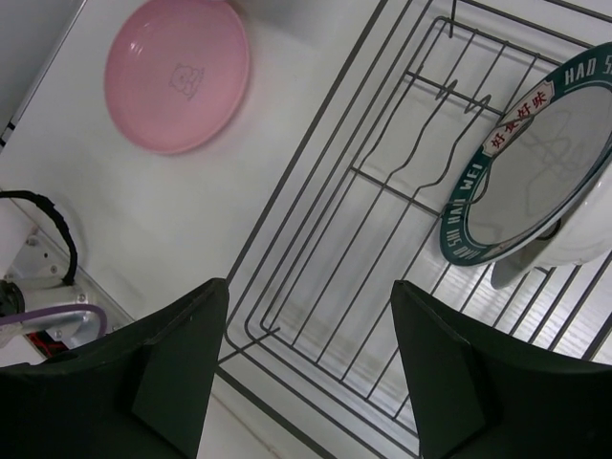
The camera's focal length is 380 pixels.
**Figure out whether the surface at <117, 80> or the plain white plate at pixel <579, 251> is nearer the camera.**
plain white plate at pixel <579, 251>

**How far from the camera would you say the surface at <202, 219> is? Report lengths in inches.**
17.6

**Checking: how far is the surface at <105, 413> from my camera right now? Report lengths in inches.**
2.4

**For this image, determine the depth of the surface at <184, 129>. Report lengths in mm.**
453

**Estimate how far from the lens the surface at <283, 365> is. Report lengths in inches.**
16.2

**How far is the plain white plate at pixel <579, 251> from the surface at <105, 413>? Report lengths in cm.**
25.3

